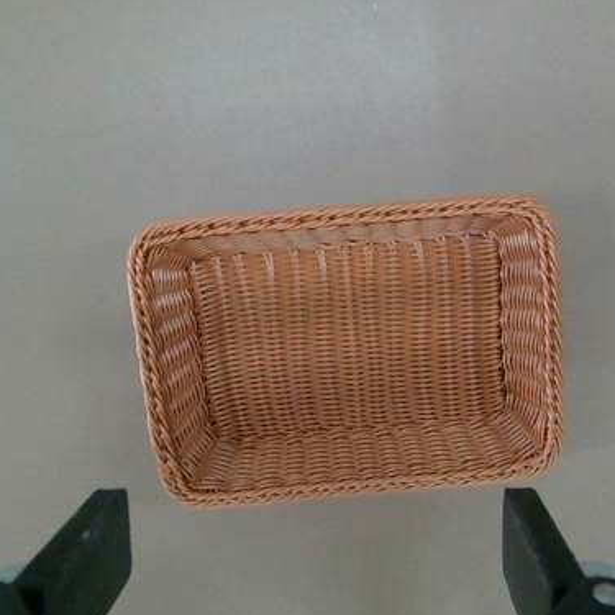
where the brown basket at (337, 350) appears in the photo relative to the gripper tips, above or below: above
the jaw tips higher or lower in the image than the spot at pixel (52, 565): higher
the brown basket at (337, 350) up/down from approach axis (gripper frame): down 2 in
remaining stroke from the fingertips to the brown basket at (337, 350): 16 in
